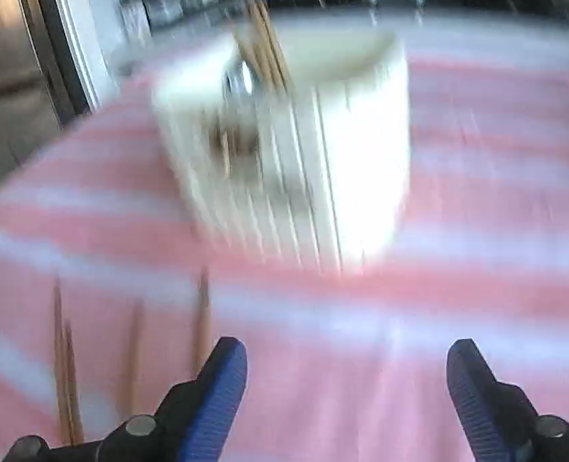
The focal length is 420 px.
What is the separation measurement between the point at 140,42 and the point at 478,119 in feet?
2.460

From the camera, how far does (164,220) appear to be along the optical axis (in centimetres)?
36.6

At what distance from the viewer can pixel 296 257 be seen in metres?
0.289

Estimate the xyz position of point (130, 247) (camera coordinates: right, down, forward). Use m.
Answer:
(-0.136, 0.014, 0.347)

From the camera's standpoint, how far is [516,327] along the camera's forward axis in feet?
0.704

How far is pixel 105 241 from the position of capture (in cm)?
36.2

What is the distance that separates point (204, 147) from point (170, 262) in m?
0.107

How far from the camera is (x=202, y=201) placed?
29.9cm

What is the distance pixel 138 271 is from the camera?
1.054ft

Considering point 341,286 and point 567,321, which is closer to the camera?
point 567,321

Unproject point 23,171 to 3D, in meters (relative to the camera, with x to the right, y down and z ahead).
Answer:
(-0.411, -0.091, 0.546)

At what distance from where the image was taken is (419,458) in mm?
175

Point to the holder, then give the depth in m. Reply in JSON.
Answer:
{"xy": [339, 152], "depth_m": 0.218}

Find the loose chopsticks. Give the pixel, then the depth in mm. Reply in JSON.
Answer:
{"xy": [133, 362], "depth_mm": 255}

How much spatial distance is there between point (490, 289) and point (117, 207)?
0.348m

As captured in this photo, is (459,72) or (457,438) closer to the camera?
(457,438)

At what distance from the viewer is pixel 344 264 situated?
27.4 cm

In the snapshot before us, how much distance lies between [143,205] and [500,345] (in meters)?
0.333

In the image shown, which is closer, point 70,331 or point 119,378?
point 119,378
